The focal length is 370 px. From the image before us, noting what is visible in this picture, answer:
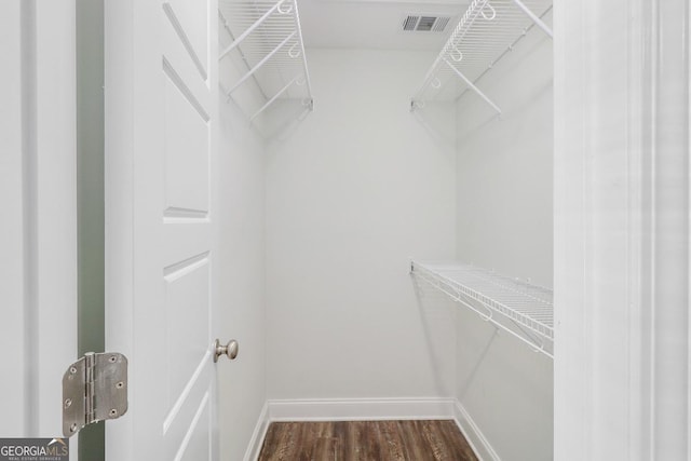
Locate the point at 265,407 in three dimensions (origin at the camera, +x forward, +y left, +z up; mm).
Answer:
(2330, 511, -1126)

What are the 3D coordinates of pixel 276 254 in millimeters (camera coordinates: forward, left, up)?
(2441, 457, -158)

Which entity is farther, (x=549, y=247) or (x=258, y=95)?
(x=258, y=95)

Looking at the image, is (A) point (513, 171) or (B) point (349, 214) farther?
(B) point (349, 214)

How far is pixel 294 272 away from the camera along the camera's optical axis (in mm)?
2441

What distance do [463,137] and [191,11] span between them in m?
1.92

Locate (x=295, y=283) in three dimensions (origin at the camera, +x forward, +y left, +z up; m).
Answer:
(2.44, 0.33, -0.35)

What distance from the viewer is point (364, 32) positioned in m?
2.22

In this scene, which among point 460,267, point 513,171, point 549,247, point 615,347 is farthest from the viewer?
point 460,267

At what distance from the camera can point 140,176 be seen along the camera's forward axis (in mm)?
519

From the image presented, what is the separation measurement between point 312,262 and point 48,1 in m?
2.12

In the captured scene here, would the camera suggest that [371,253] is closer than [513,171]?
No

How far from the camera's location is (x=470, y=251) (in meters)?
2.27

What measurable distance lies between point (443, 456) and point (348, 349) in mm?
811

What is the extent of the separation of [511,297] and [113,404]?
4.24 ft

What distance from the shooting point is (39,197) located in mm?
360

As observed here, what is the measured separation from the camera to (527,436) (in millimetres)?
1576

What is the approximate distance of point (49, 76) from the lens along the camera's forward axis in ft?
1.23

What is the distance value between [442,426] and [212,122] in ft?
7.39

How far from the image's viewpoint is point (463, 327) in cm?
233

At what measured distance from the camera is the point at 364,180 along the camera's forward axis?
2.45 m

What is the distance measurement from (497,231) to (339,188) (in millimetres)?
1031

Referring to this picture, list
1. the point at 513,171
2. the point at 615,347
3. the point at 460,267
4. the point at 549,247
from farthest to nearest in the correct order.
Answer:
the point at 460,267 > the point at 513,171 > the point at 549,247 > the point at 615,347
